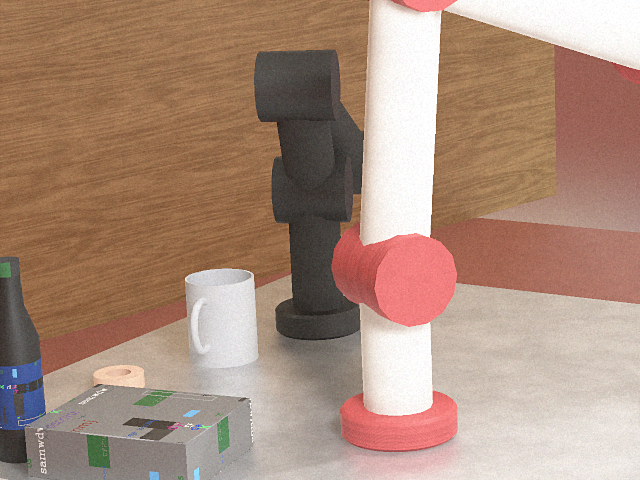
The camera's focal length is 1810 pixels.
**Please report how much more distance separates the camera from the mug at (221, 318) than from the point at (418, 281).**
36 centimetres

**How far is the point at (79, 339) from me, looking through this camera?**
571 centimetres

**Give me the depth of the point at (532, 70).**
728 centimetres

